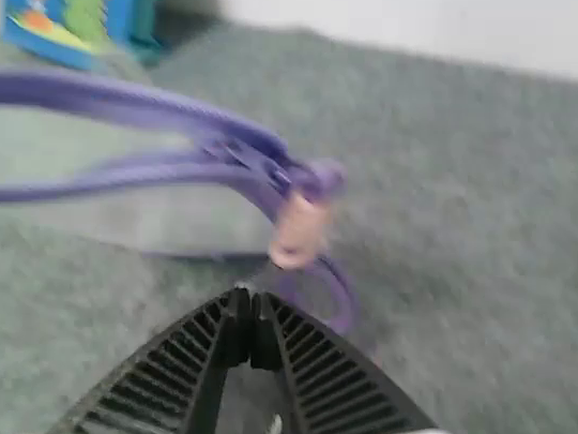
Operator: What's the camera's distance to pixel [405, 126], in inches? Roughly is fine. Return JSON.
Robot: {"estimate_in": 16}
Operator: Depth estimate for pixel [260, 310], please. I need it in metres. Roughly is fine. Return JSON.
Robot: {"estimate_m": 0.12}
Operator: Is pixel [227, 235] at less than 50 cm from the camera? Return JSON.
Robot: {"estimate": true}
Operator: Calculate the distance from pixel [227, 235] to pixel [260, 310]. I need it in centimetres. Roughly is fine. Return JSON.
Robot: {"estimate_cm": 23}
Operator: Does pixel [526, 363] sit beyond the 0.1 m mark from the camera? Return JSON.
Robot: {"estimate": true}
